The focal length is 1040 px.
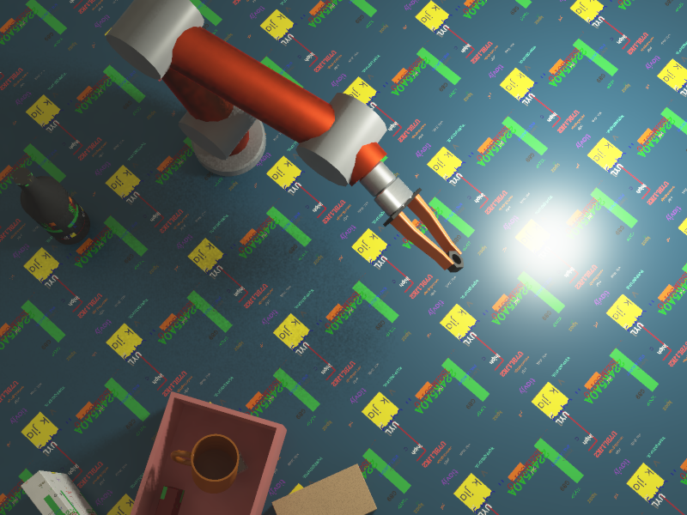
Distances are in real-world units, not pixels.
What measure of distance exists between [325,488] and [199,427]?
0.861ft

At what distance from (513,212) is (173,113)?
68.3 centimetres

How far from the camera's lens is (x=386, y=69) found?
2.054m

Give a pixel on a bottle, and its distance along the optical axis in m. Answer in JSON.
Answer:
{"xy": [51, 207], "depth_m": 1.785}

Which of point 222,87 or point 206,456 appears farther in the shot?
point 206,456

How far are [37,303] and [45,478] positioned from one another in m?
0.375

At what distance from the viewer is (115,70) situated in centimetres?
205.8

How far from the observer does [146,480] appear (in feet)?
5.756

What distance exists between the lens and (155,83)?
2051 millimetres

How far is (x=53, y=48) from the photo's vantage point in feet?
6.792

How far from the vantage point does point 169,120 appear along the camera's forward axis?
203.3 cm

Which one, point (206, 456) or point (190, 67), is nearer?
point (190, 67)

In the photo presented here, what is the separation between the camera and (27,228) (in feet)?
6.507

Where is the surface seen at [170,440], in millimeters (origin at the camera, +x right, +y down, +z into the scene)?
(-308, 327, 1863)

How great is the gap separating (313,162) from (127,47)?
358 mm

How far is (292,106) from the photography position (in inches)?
66.74

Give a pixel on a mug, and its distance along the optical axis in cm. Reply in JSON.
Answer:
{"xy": [211, 463], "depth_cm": 182.8}

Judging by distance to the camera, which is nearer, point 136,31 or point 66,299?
point 136,31

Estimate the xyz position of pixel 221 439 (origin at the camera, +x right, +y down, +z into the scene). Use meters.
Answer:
(-0.204, 0.305, 1.754)
